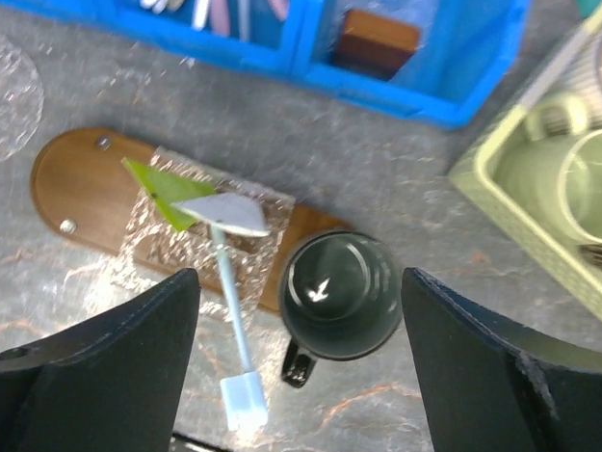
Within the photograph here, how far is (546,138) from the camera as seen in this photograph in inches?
14.52

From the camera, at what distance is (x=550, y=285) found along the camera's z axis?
1.368ft

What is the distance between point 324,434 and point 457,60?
37.1cm

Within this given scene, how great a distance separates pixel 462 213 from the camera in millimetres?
407

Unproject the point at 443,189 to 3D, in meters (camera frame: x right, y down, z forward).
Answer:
(0.139, -0.036, 0.404)

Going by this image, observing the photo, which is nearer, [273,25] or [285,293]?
[285,293]

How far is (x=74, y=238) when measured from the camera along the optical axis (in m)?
0.355

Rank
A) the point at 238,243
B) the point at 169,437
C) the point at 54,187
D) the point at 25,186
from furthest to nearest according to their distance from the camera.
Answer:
1. the point at 25,186
2. the point at 54,187
3. the point at 238,243
4. the point at 169,437

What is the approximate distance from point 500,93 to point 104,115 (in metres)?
0.373

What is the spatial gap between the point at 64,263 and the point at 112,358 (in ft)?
1.149

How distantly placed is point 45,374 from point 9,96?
1.328ft

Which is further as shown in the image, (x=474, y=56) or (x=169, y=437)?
(x=474, y=56)

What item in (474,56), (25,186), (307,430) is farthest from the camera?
(307,430)

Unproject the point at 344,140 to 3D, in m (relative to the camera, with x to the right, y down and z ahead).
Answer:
(0.041, -0.081, 0.395)

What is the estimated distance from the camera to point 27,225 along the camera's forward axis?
37.8 centimetres

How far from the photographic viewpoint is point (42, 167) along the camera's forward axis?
1.152 feet

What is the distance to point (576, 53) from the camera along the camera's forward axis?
1.071 ft

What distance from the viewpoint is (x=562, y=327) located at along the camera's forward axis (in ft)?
1.379

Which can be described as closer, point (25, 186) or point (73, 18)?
point (73, 18)

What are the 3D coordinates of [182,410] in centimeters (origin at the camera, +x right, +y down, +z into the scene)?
(-11.3, 17.6, 39.6)

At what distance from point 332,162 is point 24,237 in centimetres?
29.1

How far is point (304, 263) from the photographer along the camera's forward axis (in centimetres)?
36.1

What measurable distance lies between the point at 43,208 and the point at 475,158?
357 mm
